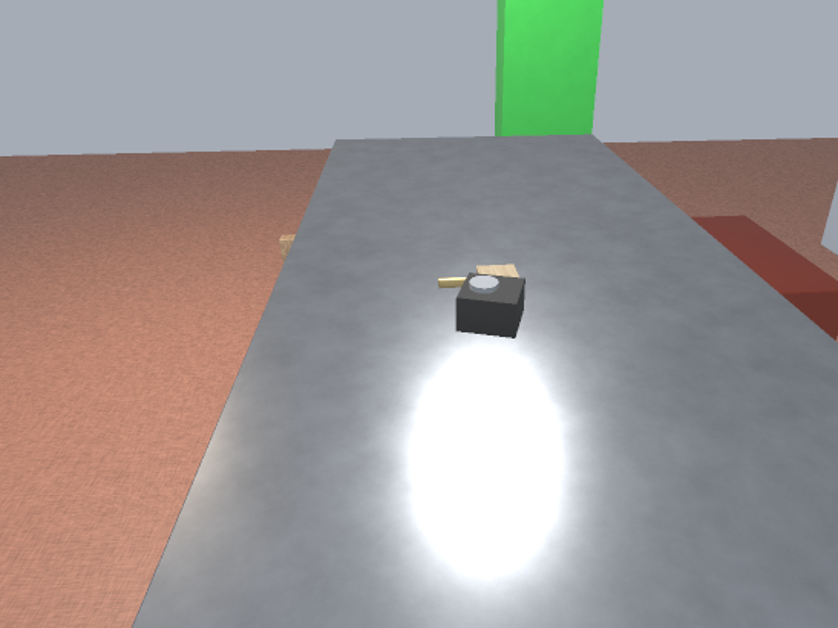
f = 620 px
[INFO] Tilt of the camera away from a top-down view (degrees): 61 degrees
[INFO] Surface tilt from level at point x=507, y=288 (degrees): 0 degrees
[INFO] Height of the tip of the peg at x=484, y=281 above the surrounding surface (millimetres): 8 mm
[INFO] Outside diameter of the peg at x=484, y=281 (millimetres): 40 mm
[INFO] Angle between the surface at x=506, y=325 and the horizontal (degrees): 90 degrees
